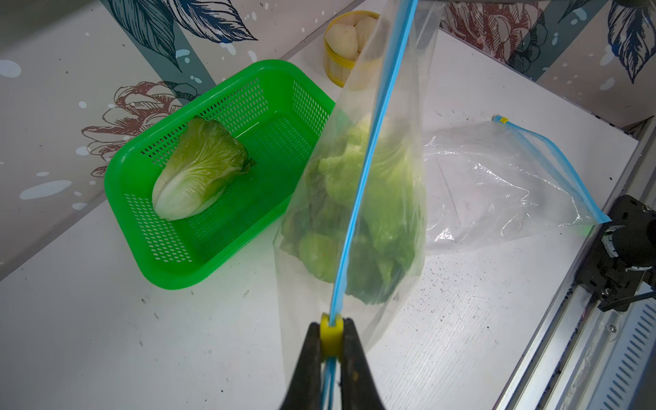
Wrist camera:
approx. length of the green basket:
15 inches.
approx. length of the cabbage @ (208, 160):
6 inches.
farthest of the cabbage @ (208, 160) and the green basket:
The green basket.
